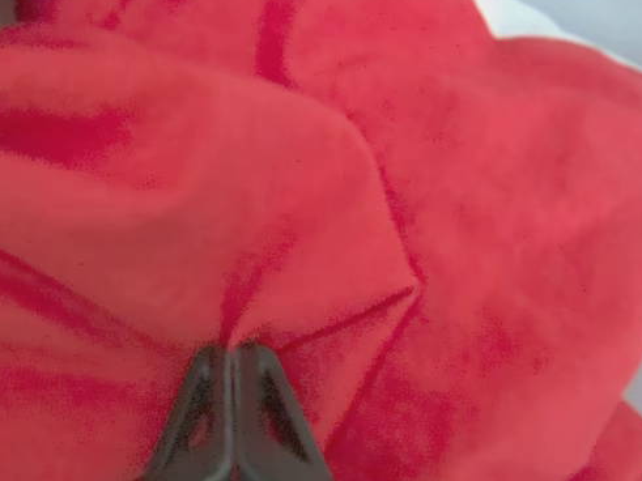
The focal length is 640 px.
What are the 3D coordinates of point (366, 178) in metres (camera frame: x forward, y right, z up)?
(0.107, 0.007, 0.010)

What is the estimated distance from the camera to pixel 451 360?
104 mm

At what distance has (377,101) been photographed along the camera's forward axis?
11.5cm

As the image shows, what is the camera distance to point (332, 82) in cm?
11.6

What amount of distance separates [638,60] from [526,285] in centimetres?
6.5

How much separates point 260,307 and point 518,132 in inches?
2.02

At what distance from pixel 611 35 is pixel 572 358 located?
73 millimetres

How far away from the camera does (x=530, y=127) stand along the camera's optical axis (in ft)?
0.372

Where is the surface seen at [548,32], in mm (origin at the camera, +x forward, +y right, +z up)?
(141, 45, 41)

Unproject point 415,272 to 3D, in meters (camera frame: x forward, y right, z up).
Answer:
(0.108, 0.015, -0.005)

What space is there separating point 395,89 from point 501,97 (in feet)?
0.057

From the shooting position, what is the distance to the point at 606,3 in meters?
0.141

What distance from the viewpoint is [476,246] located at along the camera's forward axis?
0.108m

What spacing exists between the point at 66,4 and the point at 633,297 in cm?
10.2

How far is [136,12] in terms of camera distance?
108 millimetres

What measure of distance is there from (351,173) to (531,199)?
0.029 m

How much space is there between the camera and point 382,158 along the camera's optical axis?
112 millimetres

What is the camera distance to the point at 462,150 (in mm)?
112
